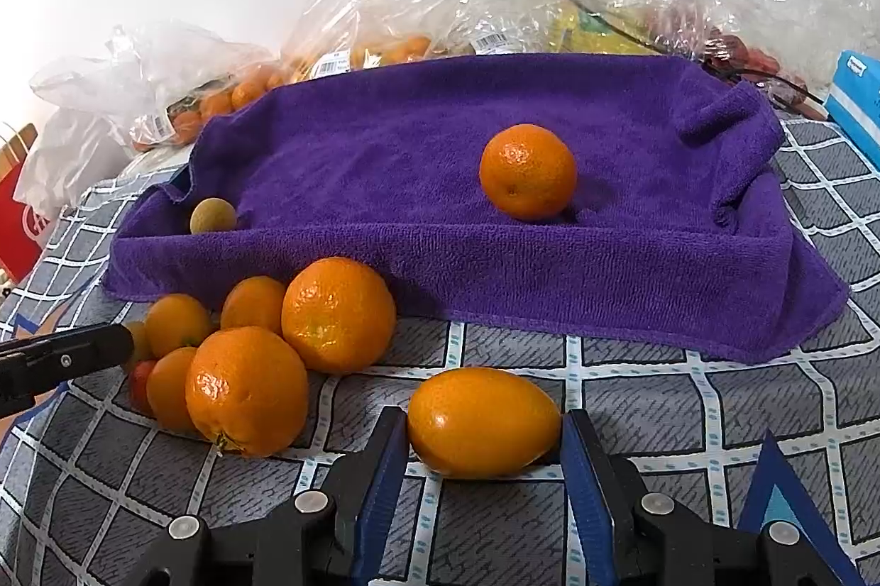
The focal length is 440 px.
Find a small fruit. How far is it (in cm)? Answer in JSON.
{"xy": [477, 423], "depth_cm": 10.8}
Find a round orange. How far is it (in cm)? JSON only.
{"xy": [340, 314], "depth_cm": 13.4}
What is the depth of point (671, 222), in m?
0.177
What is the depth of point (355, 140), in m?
0.274
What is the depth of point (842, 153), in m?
0.196
